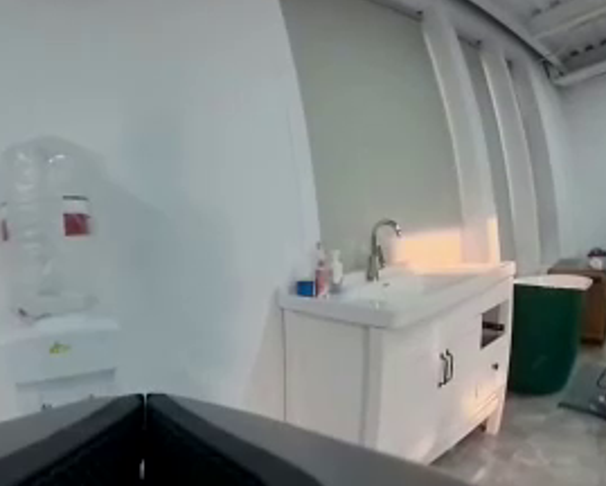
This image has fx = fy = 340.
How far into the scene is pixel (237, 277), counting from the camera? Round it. 1.3 m
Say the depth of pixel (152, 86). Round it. 1.1 m
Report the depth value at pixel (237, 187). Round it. 1.3 m
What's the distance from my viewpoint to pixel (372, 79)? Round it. 1.9 m
